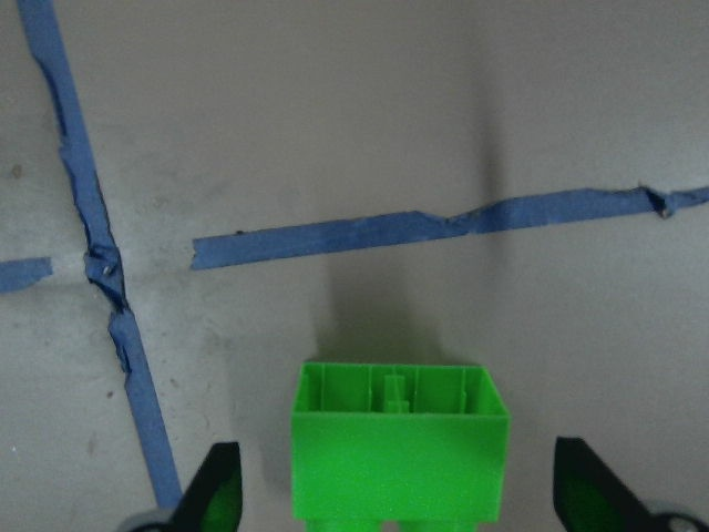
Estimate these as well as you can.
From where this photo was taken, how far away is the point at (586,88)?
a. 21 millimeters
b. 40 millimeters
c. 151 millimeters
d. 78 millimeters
c
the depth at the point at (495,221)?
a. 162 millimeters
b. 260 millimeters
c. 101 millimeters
a
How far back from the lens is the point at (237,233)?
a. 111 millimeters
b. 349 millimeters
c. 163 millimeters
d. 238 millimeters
c
